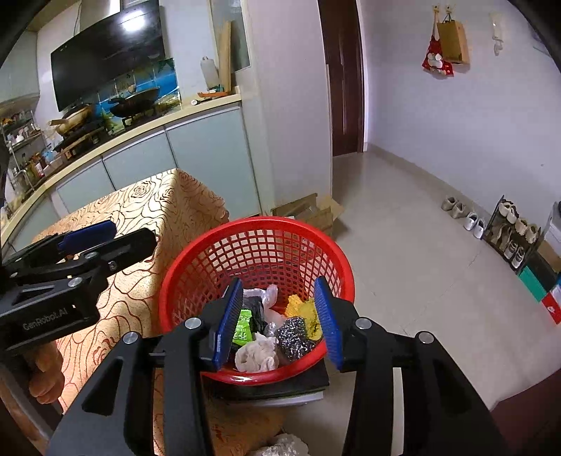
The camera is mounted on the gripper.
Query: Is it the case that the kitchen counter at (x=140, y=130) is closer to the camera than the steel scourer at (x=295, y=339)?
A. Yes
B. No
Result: B.
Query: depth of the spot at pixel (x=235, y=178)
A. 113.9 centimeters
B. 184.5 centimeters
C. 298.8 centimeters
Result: A.
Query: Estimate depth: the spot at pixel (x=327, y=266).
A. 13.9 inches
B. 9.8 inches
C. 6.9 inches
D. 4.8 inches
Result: B.
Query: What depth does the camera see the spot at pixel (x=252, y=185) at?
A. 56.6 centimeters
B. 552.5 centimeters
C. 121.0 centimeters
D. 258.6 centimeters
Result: C.
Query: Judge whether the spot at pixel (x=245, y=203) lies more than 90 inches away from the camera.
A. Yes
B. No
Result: B.
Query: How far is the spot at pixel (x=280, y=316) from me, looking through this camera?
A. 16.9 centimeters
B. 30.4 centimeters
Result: B.
